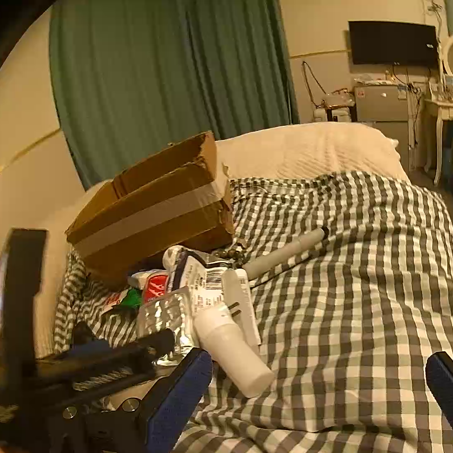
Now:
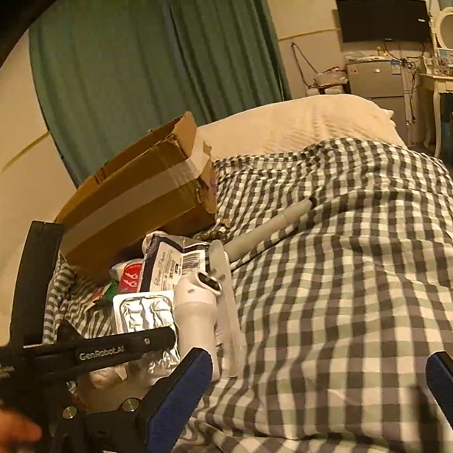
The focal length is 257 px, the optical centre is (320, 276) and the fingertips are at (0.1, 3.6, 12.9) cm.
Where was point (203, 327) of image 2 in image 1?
[228, 338]
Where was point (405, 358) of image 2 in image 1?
[405, 368]
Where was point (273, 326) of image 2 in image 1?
[294, 340]
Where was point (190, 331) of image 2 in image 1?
[219, 340]
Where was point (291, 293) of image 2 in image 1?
[309, 313]
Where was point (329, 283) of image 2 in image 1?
[341, 306]
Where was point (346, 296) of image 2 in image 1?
[357, 317]
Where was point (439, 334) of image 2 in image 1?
[431, 350]
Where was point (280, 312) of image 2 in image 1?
[301, 328]
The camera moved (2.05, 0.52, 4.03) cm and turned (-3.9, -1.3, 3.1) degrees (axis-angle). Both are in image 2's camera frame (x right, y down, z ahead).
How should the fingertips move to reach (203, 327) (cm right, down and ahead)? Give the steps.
Same point in image 1: (228, 338)
Lens distortion: too large to triangulate
Estimated depth ~ 19.4 cm
Right of the camera ~ -9.7 cm
Down from the camera ~ 4.2 cm
From the fingertips = (right, down, depth) - fingertips = (-9.7, 4.2, 19.4) - (0.1, 3.6, 12.9) = (-9.8, 0.6, 6.5) cm
If I closed now, would that point be between the fingertips? no
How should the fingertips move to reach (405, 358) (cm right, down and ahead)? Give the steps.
Same point in image 1: (405, 368)
Lens distortion: too large to triangulate
Estimated depth ~ 13.2 cm
Right of the camera ~ 4.7 cm
Down from the camera ~ 4.6 cm
From the fingertips = (right, down, depth) - fingertips = (4.7, 4.6, 13.2) - (0.1, 3.6, 12.9) = (4.6, 1.0, 0.3) cm
If I closed now, would that point be between the fingertips? maybe
